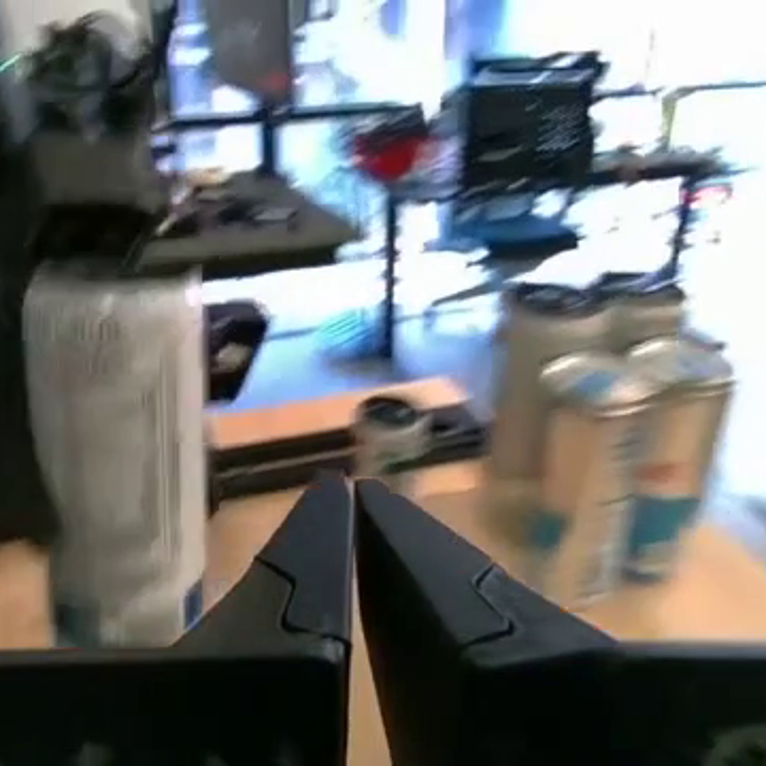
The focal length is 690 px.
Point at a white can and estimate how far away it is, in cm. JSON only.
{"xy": [388, 418], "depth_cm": 56.7}
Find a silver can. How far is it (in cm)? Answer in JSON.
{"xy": [686, 369], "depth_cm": 35.4}
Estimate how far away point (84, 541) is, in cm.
23.5
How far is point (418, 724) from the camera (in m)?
0.071
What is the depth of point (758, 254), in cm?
391.7
